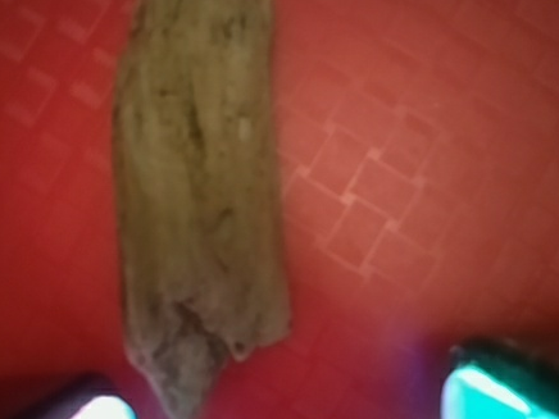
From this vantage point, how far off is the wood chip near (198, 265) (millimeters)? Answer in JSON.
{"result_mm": 55}
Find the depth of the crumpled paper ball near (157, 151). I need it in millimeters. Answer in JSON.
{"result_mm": null}
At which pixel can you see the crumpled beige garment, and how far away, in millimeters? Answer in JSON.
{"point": null, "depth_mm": null}
